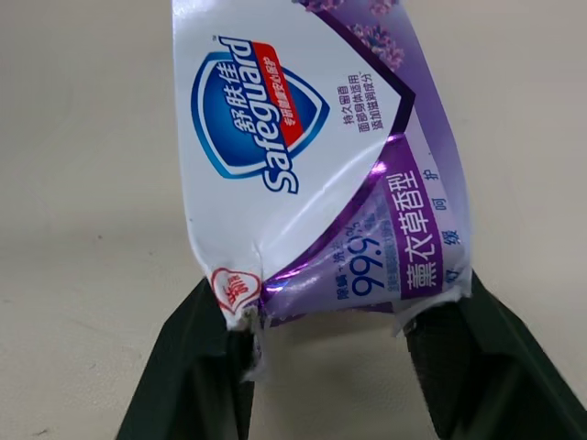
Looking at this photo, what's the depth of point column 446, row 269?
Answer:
Around 7 centimeters.
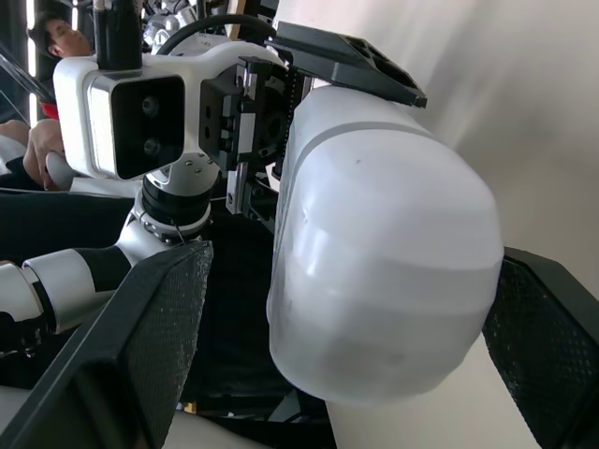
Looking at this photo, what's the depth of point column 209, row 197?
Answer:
Around 32 centimeters.
